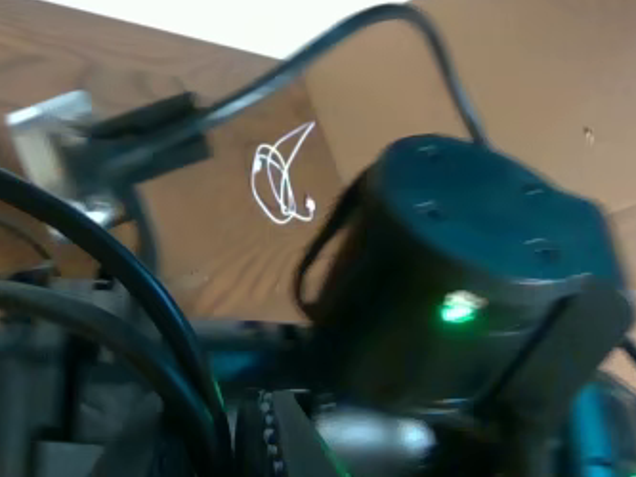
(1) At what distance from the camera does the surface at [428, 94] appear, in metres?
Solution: It's roughly 0.995m from the lens.
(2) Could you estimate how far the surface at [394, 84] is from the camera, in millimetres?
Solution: 1013mm, roughly.
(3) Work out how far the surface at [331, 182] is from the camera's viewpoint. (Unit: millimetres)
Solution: Looks like 1025mm.
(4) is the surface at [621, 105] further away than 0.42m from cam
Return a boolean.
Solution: True
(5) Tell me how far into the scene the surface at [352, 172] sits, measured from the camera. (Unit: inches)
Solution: Estimated at 41.6in.
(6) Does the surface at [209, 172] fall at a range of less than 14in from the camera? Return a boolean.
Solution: False
